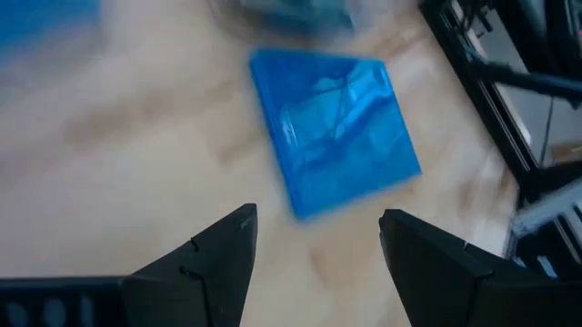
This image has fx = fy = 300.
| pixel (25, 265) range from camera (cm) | 14 |
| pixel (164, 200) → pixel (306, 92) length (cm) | 17 |
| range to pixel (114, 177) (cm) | 18 |
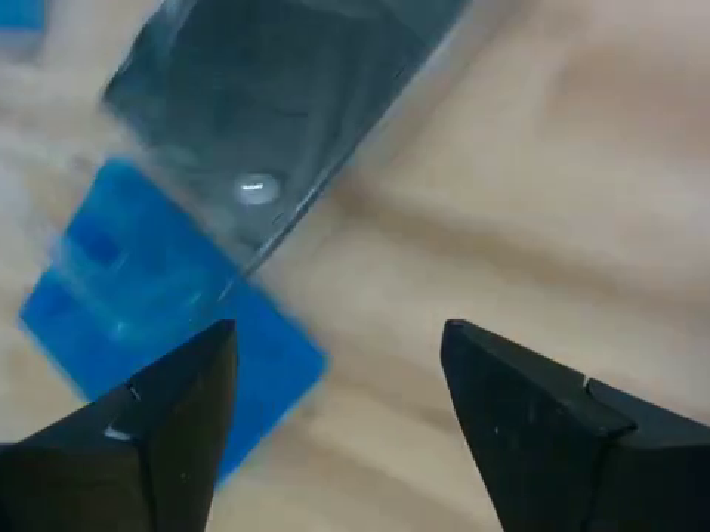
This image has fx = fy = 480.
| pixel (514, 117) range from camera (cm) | 22 |
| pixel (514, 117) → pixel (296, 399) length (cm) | 18 |
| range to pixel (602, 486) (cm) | 6 |
